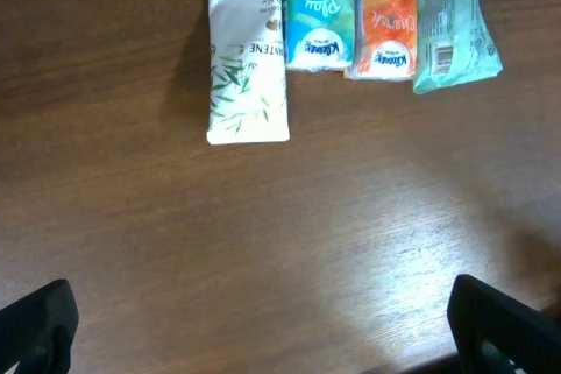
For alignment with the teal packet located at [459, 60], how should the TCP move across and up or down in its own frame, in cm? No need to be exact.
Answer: It needs 16 cm right and 1 cm up.
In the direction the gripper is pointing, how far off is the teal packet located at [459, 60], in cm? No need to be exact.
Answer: Something like 24 cm.
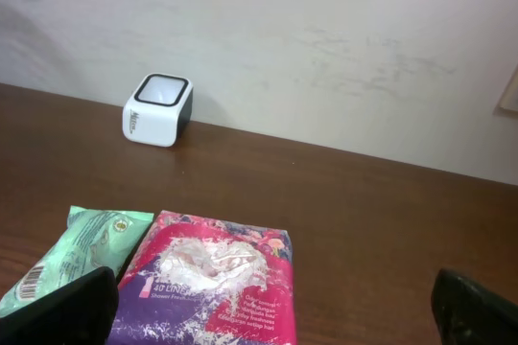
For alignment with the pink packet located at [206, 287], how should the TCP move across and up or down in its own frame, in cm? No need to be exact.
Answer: It needs 5 cm left and 9 cm down.
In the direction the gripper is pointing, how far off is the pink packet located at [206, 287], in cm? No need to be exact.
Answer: Something like 9 cm.
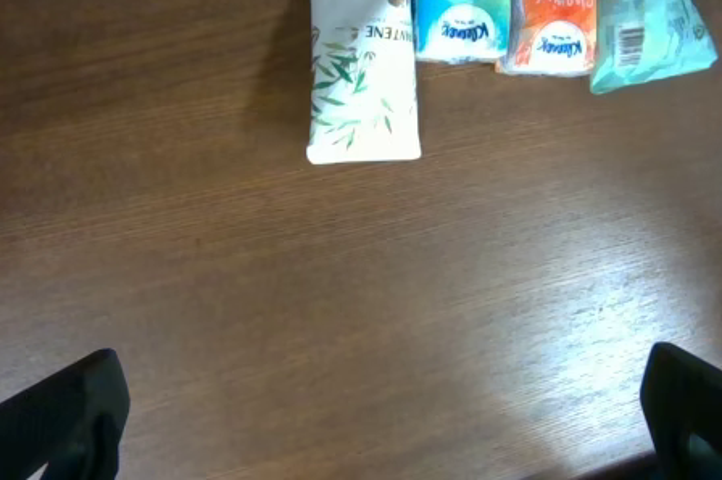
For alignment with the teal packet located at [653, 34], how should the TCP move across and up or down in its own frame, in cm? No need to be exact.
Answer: It needs 16 cm right and 2 cm up.
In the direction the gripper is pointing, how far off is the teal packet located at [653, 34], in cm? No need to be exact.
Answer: Something like 25 cm.
